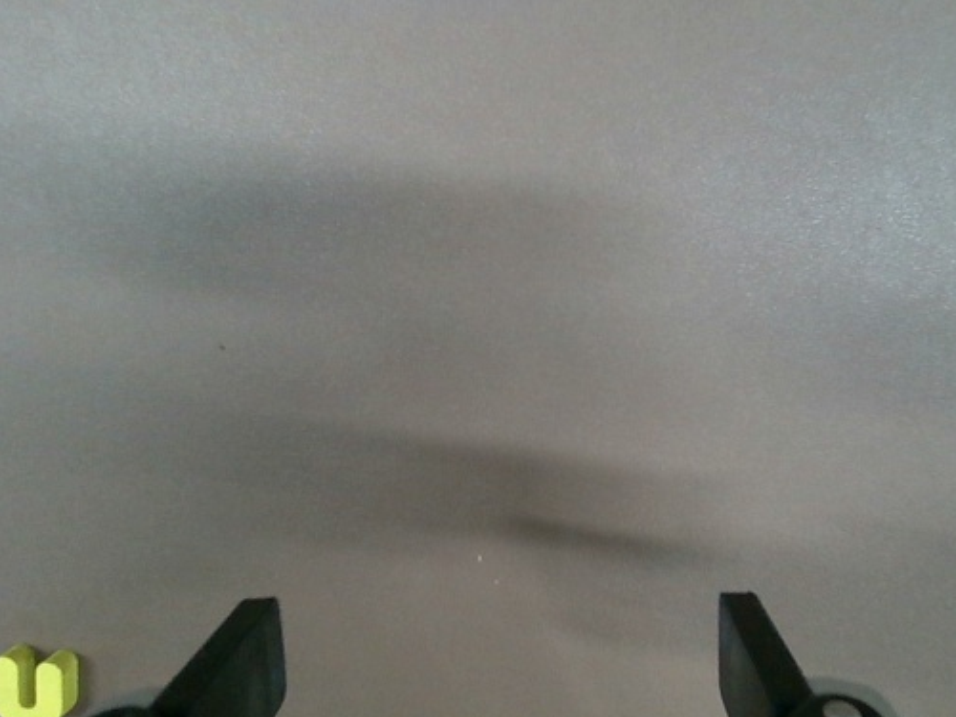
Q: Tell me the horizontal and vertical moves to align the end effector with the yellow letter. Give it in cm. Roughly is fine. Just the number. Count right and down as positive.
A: [-16, 6]
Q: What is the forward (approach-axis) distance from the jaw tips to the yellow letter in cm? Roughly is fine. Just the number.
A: 7
